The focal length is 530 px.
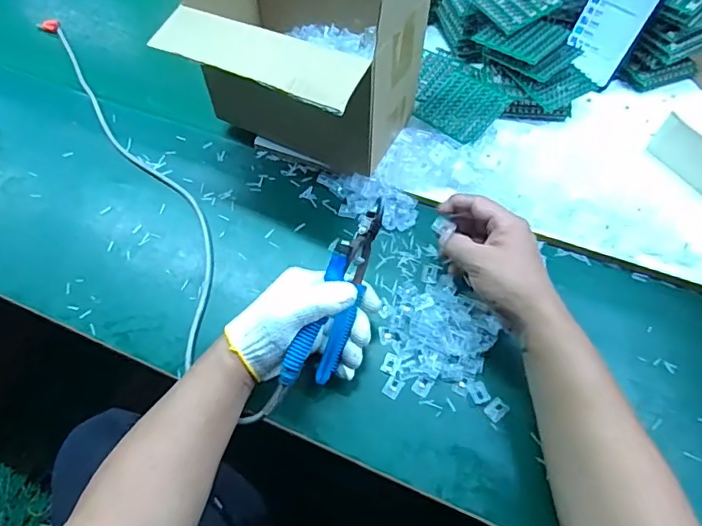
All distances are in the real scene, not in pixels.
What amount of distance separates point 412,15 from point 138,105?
0.41 metres

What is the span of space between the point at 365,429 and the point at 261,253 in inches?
8.83

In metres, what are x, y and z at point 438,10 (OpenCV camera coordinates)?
(0.120, -0.354, 0.746)

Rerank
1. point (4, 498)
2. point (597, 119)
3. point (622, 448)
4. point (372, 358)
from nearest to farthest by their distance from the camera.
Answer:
point (622, 448)
point (372, 358)
point (597, 119)
point (4, 498)

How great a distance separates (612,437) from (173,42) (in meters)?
0.52

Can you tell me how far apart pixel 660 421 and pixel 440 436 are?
20.3 centimetres

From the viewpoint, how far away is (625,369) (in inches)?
21.56

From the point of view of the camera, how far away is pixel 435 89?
672 mm

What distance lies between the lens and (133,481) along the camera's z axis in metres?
0.41

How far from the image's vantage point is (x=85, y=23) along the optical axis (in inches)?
31.87

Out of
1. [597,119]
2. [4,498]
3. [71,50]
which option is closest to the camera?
[597,119]

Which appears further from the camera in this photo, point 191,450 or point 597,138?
point 597,138

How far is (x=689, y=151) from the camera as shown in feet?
2.00

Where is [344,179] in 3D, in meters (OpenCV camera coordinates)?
(-0.010, -0.101, 0.642)

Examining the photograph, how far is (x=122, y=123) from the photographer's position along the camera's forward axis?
0.70 m

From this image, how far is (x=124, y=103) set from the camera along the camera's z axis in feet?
2.40

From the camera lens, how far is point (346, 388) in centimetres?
54.4

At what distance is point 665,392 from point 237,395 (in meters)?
0.41

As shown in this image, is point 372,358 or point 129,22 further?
point 129,22

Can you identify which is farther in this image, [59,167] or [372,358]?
[59,167]

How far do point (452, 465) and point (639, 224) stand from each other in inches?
12.55

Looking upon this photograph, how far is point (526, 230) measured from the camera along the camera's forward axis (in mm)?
494

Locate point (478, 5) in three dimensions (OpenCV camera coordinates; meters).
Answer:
(0.157, -0.320, 0.665)
